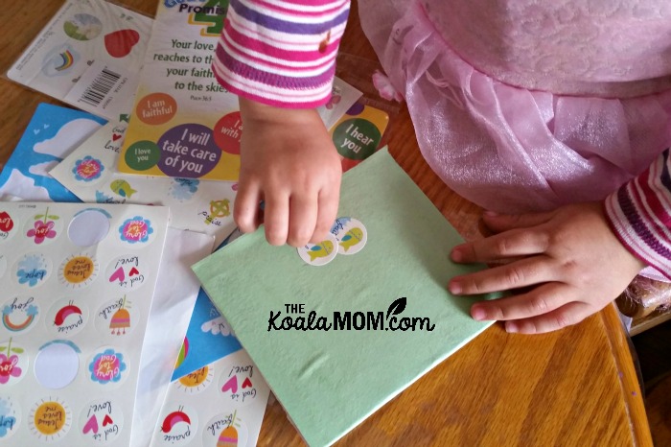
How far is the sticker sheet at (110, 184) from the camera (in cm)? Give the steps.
Edges: (77, 147), (232, 233)
Physical size ~ 15.3 cm
Apparent size = sqrt((232 - 77)**2 + (233 - 147)**2) = 177 px
Focal length ~ 540 px
Depth = focal length * physical size / apparent size = 540 * 15.3 / 177 = 46.7 cm
